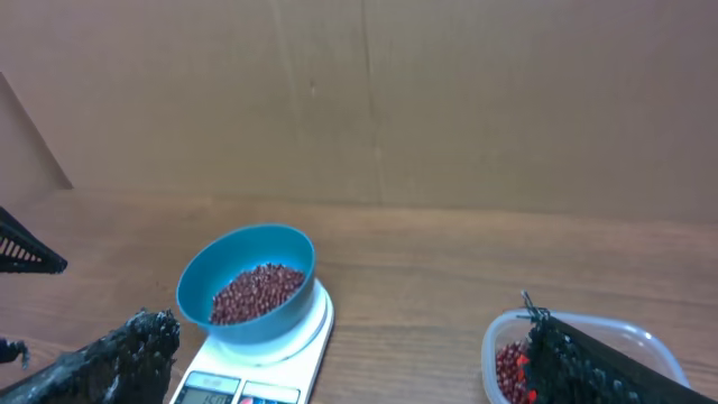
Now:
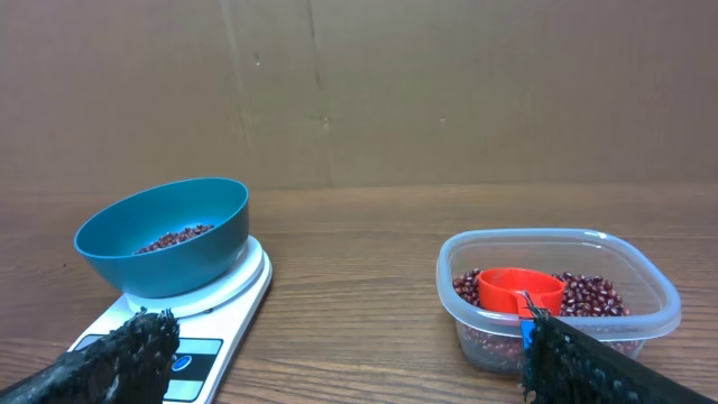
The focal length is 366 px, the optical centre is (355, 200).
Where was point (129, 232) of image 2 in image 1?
[212, 275]
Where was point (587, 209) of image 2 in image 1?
[634, 256]
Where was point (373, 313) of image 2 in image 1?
[422, 366]
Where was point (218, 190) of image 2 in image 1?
[284, 235]
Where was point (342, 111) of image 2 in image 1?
[395, 139]
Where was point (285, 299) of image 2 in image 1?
[346, 341]
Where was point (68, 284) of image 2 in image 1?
[164, 304]
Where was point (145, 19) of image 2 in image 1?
[206, 48]
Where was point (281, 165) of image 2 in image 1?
[334, 182]
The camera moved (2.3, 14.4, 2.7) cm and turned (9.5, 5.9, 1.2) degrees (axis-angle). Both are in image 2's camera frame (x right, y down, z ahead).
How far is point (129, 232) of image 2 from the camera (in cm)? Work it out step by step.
Match in image 1: (212, 275)
Lens distortion: small
With the camera's turn undone = (212, 275) rotated by (-9.5, -5.9, -1.2) degrees = (160, 350)
Shift in y = 350 - 232 = 118 px
Pixels from centre = 350 - 200 = 150 px
Depth = (focal length · move down - pixels from centre · move ahead) / shift = (366 · 14.4 - 150 · 2.7) / 118 = (5270.4 - 405) / 118 = 4865.4 / 118 = 41.2 cm
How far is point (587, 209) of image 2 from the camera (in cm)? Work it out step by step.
Match in image 1: (634, 256)
Lens distortion: small
With the camera's turn undone = (634, 256) rotated by (-9.5, -5.9, -1.2) degrees = (589, 309)
Shift in y = 309 - 209 = 100 px
Pixels from centre = 309 - 200 = 109 px
Depth = (focal length · move down - pixels from centre · move ahead) / shift = (366 · 14.4 - 109 · 2.7) / 100 = (5270.4 - 294.3) / 100 = 4976.1 / 100 = 49.8 cm
